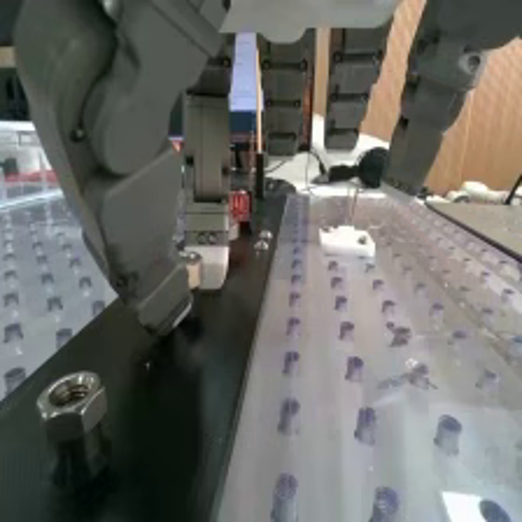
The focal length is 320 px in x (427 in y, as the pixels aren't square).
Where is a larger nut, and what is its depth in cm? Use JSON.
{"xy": [73, 404], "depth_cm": 7.6}
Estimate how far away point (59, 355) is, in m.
0.114
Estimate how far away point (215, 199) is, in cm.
17.3
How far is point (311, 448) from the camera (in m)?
0.091
